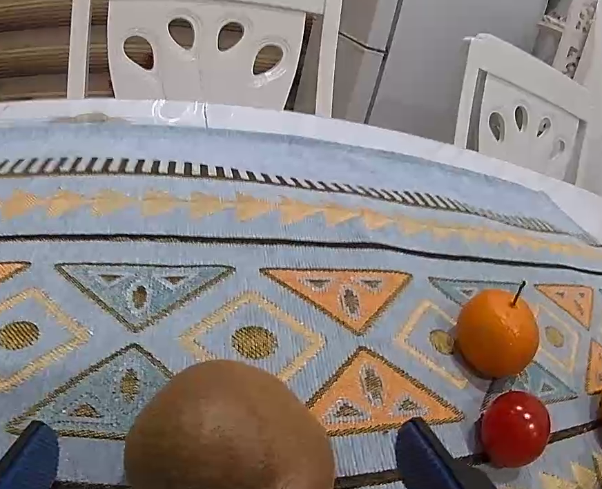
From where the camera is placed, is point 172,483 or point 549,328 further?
point 549,328

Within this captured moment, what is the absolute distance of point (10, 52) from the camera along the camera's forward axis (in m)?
1.263

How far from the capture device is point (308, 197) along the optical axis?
0.904 feet

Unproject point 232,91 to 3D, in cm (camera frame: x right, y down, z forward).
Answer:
(-8.6, -21.3, 55.9)

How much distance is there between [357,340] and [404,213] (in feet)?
0.433

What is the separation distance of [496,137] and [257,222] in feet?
1.964

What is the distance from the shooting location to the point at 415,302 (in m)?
0.225

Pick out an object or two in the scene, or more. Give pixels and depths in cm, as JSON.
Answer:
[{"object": "stemmed mandarin", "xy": [497, 333], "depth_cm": 18.6}, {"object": "small red fruit", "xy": [514, 429], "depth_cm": 14.7}, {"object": "kiwi", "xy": [230, 472], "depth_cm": 8.6}]

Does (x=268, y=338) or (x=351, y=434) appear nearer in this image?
(x=351, y=434)

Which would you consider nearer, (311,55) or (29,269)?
(29,269)

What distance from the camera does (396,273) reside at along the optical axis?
0.238m

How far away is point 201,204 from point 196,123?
6.65 inches

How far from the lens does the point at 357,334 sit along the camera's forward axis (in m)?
0.196

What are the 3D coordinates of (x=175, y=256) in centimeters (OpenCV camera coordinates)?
(-6.1, 0.5, 20.4)

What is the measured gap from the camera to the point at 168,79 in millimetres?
524

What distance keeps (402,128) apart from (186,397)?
1171 mm

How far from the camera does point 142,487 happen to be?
87 millimetres

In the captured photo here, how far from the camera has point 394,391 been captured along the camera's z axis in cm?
17.5
